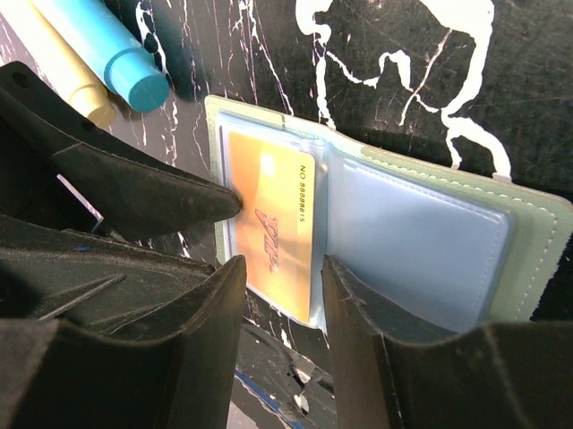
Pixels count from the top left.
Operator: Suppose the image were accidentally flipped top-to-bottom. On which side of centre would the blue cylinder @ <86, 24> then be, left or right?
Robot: left
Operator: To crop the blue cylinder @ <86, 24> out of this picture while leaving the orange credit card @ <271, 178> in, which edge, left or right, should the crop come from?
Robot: left
